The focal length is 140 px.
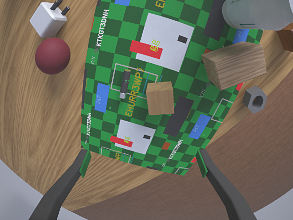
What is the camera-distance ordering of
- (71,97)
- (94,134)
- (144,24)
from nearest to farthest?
(144,24) → (71,97) → (94,134)

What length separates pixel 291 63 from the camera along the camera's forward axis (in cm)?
16.1

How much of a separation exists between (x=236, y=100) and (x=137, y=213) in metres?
2.861

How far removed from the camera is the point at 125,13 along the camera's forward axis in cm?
16.4

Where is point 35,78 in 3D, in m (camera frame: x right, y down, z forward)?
(-0.223, -0.062, 0.223)

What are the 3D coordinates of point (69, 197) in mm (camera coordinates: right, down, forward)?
(-330, 383, 482)

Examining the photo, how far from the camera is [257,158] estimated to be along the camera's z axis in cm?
132.7

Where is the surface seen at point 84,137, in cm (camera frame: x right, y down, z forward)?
(-12.9, 5.9, 28.0)

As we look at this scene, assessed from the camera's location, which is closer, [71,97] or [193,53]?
[193,53]

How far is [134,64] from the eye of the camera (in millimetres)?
200

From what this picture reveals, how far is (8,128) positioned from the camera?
12.44 inches

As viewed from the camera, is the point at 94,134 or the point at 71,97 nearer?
the point at 71,97

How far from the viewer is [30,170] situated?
426 millimetres

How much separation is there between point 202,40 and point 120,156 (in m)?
0.268

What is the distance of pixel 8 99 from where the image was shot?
0.257 m

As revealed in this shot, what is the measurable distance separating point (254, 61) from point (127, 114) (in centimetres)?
20.6

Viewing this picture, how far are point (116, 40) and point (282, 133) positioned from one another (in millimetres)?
1921

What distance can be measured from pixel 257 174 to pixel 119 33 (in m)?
2.350

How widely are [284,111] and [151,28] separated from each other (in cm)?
166.2

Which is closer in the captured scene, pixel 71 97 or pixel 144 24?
pixel 144 24

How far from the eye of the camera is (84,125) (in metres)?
0.264

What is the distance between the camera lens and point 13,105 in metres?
0.265

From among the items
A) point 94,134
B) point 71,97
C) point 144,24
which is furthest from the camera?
point 94,134
